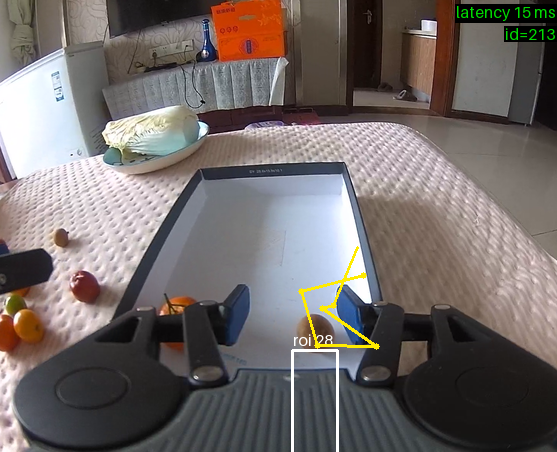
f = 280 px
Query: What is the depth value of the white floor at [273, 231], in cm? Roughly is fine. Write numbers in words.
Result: twenty-eight centimetres
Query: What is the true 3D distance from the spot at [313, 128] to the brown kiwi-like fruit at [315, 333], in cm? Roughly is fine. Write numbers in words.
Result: forty-five centimetres
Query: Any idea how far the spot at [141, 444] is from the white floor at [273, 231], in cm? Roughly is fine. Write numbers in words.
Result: twenty-five centimetres
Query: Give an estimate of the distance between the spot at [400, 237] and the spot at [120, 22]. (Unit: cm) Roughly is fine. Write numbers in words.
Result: two hundred twenty-eight centimetres
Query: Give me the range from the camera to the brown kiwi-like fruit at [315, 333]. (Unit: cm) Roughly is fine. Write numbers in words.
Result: sixteen centimetres
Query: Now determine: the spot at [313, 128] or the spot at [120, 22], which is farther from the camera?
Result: the spot at [120, 22]
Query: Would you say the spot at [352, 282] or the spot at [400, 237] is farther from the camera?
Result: the spot at [400, 237]
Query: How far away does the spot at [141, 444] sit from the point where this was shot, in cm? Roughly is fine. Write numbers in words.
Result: three centimetres
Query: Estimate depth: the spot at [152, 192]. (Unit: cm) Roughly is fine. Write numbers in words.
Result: thirty-seven centimetres
